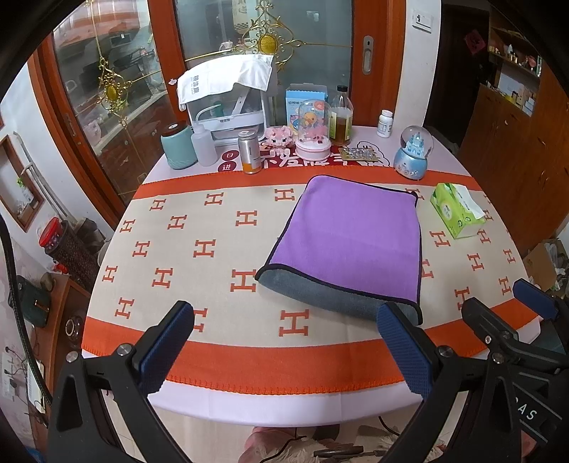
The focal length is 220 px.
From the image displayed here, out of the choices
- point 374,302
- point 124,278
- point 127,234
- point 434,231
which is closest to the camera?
point 374,302

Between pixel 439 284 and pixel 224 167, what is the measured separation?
2.096 feet

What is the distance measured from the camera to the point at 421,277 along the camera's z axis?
0.370m

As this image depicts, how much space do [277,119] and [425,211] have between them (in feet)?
2.204

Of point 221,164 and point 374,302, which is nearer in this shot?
point 374,302

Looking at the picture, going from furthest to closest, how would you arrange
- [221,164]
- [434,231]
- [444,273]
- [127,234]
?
1. [221,164]
2. [127,234]
3. [434,231]
4. [444,273]

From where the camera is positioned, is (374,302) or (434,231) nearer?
(374,302)

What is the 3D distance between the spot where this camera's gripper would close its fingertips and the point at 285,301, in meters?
0.247

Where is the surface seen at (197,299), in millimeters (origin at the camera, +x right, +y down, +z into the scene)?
(-161, 108, 375)

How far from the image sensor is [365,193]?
517 millimetres

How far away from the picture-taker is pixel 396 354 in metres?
0.087

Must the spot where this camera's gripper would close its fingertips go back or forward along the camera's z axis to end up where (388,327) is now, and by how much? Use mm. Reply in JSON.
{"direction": "back", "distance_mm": 32}

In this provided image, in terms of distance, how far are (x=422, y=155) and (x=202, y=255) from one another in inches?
24.73

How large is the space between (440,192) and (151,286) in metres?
0.712

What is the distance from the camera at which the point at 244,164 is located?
1.884 feet

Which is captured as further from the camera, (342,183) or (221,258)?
(342,183)

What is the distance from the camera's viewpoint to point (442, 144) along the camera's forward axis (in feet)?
8.624

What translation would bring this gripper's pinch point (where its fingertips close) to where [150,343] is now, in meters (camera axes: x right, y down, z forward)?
(-0.055, 0.008, -0.059)

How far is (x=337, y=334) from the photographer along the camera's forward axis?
32.8 centimetres

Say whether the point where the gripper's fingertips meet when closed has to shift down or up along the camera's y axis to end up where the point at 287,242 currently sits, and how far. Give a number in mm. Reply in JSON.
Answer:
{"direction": "up", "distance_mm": 32}

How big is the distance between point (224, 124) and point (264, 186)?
285 mm

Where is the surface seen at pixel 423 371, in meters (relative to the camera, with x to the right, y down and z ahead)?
(0.054, 0.051, 0.062)

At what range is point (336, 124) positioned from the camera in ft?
2.007

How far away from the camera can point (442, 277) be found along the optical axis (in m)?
0.370

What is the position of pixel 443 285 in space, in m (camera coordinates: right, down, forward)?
(0.328, 0.091, 0.359)

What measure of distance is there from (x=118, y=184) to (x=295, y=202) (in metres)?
1.191

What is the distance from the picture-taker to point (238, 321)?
0.349 metres
